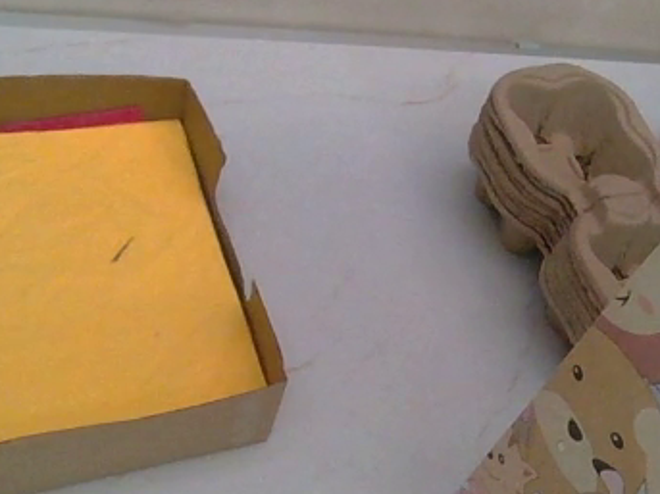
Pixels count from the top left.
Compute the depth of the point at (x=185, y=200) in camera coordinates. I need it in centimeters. 43.5 cm
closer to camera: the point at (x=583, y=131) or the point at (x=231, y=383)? the point at (x=231, y=383)
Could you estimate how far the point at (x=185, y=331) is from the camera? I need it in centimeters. 38.2 cm
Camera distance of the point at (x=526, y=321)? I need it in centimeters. 46.5 cm
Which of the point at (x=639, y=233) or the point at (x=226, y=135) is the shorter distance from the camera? the point at (x=639, y=233)
